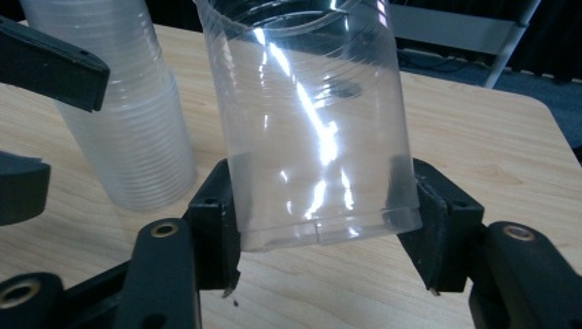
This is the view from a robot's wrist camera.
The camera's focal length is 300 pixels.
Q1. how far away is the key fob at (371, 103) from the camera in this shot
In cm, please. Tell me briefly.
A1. This photo doesn't show any key fob.

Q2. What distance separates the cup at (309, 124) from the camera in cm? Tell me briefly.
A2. The cup at (309, 124) has a depth from the camera of 7.6 cm.

